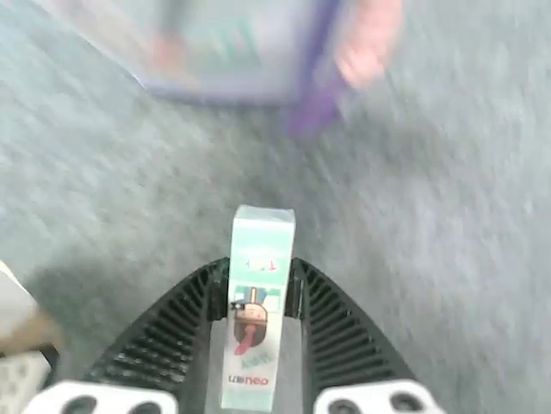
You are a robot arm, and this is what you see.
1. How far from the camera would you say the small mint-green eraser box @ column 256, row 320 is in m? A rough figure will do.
0.12 m.
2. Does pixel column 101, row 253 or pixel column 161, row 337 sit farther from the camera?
Pixel column 101, row 253.
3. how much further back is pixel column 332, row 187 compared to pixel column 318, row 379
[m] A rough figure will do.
0.19 m.
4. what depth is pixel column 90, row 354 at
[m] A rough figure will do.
0.24 m.
